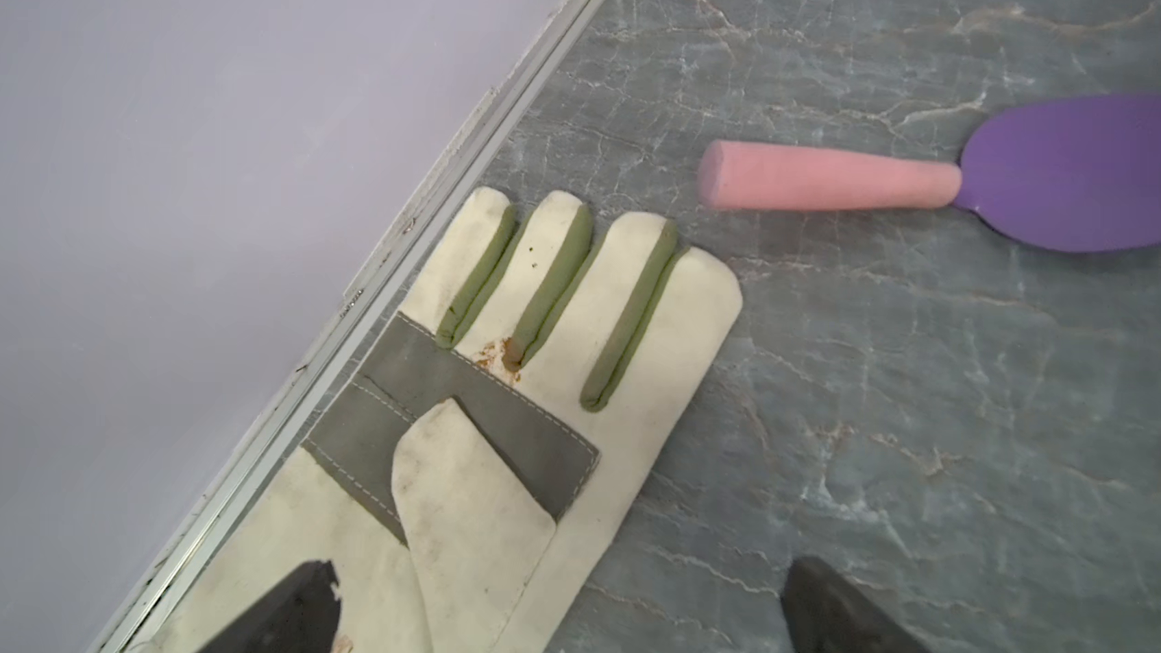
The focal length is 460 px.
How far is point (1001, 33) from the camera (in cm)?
23.4
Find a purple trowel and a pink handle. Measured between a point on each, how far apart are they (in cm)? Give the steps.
Purple trowel: at (1081, 173), depth ~ 18.5 cm
Pink handle: at (752, 176), depth ~ 18.8 cm
Offset in the image plane ~ 13.1 cm
Depth offset = 18.8 - 18.5 = 0.3 cm
Total distance = sqrt(offset in the image plane**2 + depth offset**2) = sqrt(13.1**2 + 0.3**2) = 13.1 cm
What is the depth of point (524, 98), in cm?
28.8
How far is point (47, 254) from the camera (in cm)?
17.4
